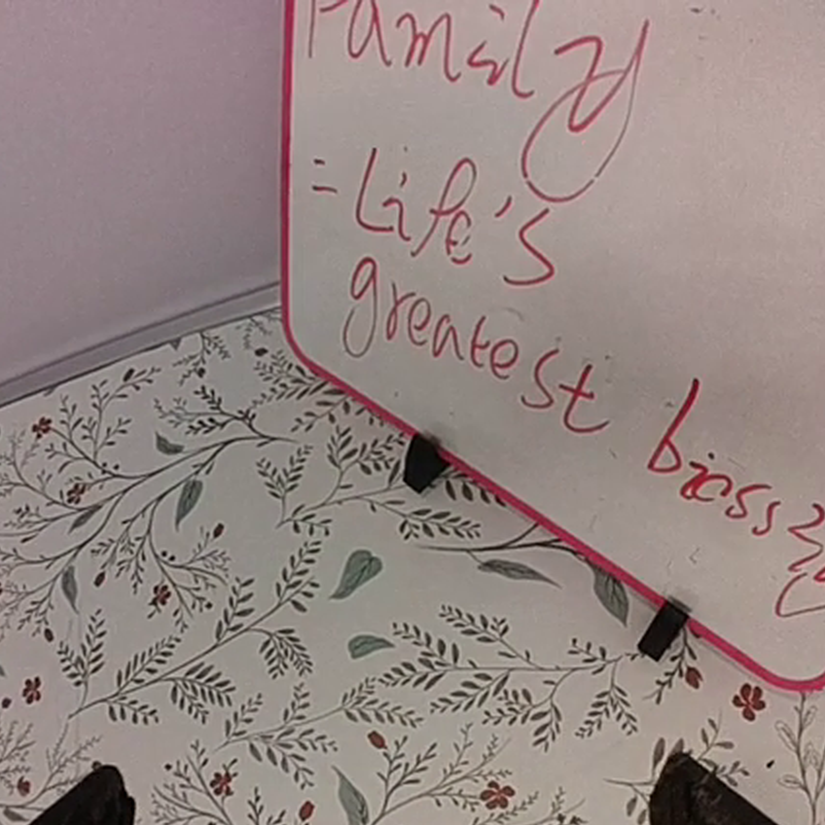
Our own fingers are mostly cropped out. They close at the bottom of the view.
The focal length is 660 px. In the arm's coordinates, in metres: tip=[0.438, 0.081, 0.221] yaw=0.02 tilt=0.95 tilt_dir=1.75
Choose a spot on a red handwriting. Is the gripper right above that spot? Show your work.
Red handwriting: at (822, 584)
Going straight down, the gripper lands at: (492, 791)
Gap right in the picture ≈ 0.140 m
Gap up in the picture ≈ 0.059 m
Picture right, in the arm's axes = (cos(yaw), sin(yaw)) = (cos(0.02), sin(0.02)) = (1.000, 0.020)
Picture up, in the arm's axes = (-sin(yaw), cos(yaw)) = (-0.020, 1.000)
Move = gap right × picture right + gap up × picture up = 0.140 × (1.000, 0.020) + 0.059 × (-0.020, 1.000) = (0.139, 0.062) m
New position = tip + move = (0.438, 0.081) + (0.139, 0.062) = (0.577, 0.143) m
Distance to move = √(0.139² + 0.062²) = 0.152 m
Lined up (within 0.02 m)? 0.152 ≥ 0.02, so no
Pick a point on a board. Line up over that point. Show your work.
Board: at (658, 253)
Going straight down, the gripper lands at: (492, 791)
Gap right in the picture ≈ 0.085 m
Gap up in the picture ≈ 0.162 m
Picture right, in the arm's axes = (cos(yaw), sin(yaw)) = (cos(0.02), sin(0.02)) = (1.000, 0.020)
Picture up, in the arm's axes = (-sin(yaw), cos(yaw)) = (-0.020, 1.000)
Move = gap right × picture right + gap up × picture up = 0.085 × (1.000, 0.020) + 0.162 × (-0.020, 1.000) = (0.082, 0.164) m
New position = tip + move = (0.438, 0.081) + (0.082, 0.164) = (0.520, 0.245) m
Distance to move = √(0.082² + 0.164²) = 0.183 m
Lined up before moving (within 0.02 m)? 0.183 ≥ 0.02, so no
